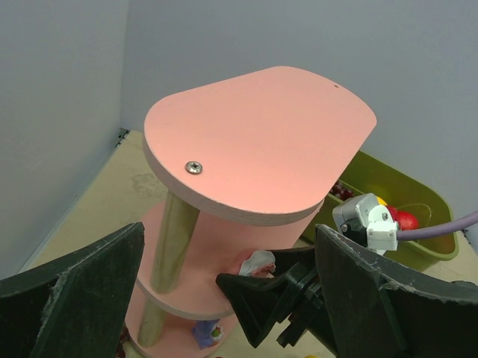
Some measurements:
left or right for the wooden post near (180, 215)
To line up with the wooden post near (180, 215), the gripper must shift left.

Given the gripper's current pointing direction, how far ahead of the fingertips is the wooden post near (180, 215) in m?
The gripper's remaining advance to be level with the wooden post near (180, 215) is 0.054m.

